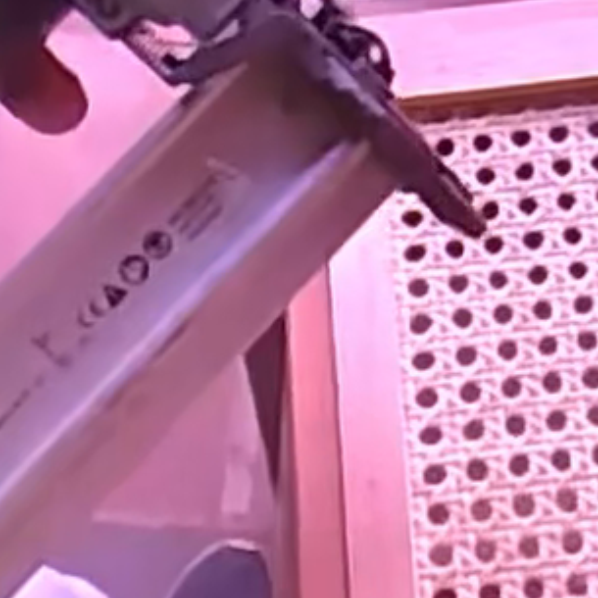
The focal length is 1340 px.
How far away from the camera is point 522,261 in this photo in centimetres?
46.3

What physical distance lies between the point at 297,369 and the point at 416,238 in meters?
0.06

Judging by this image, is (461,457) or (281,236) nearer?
(281,236)

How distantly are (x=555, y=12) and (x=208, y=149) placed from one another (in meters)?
0.19

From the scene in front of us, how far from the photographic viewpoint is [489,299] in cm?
46.1

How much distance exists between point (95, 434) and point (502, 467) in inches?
5.60

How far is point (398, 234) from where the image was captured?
18.84 inches

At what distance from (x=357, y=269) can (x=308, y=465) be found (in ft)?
0.24

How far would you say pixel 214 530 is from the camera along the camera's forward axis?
50.12 inches

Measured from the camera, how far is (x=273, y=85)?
1.185ft

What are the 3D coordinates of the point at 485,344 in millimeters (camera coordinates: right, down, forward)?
(63, 15, 455)

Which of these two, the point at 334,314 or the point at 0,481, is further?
the point at 334,314

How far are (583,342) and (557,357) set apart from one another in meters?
0.01

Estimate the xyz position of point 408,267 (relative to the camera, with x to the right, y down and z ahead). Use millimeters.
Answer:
(39, -11, 473)

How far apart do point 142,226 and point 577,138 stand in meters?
0.19

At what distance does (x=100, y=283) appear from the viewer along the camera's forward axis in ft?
1.20

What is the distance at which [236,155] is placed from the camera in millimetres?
366

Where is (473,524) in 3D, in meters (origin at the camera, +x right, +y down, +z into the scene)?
(0.056, 0.073, 0.435)

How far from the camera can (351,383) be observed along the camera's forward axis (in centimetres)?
46.0

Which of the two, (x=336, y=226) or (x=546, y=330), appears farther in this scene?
(x=546, y=330)

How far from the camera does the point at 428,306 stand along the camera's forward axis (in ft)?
1.52
